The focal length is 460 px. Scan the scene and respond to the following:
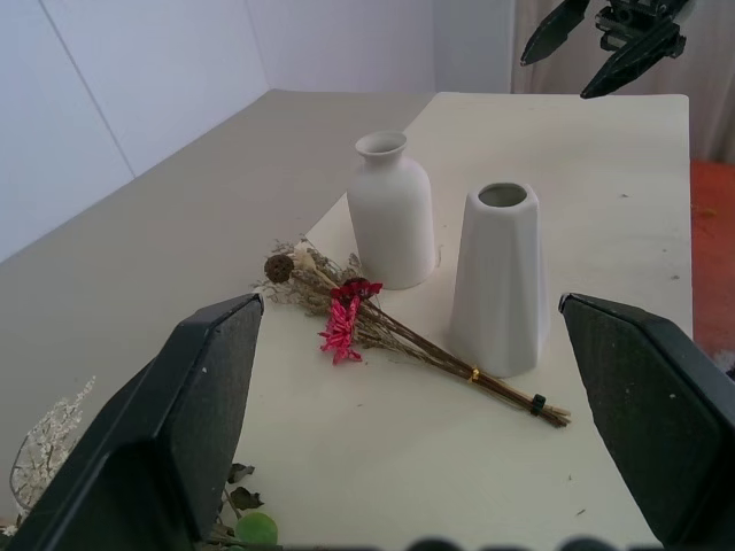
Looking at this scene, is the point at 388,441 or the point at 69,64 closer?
the point at 388,441

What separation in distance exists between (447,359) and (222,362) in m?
0.284

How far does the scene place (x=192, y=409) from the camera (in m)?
0.065

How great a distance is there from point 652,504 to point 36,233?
79.0 centimetres

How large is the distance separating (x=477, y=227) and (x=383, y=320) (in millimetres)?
124

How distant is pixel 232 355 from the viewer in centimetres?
8.3

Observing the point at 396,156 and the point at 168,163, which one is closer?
the point at 396,156

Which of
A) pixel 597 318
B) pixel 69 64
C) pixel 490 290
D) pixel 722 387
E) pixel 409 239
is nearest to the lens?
pixel 722 387

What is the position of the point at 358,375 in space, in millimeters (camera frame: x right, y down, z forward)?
(-7, 78, 357)

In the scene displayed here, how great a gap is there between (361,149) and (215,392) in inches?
12.59

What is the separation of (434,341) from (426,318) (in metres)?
0.027

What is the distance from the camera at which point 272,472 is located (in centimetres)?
30.6

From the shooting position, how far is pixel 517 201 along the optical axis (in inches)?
11.04

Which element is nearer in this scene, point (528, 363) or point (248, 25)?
point (528, 363)

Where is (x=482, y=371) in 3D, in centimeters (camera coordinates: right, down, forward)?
(8.6, 7.1, 33.8)

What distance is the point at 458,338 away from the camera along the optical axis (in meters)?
0.342

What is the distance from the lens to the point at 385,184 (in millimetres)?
378

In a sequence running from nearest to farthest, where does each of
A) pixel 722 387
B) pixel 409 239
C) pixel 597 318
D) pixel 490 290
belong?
pixel 722 387, pixel 597 318, pixel 490 290, pixel 409 239

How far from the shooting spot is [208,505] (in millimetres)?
71

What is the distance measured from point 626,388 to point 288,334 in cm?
34.3

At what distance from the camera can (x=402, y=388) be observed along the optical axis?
342mm

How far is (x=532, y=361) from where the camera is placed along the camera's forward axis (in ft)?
1.088

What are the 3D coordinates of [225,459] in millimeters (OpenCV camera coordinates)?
(-25, 32, 78)
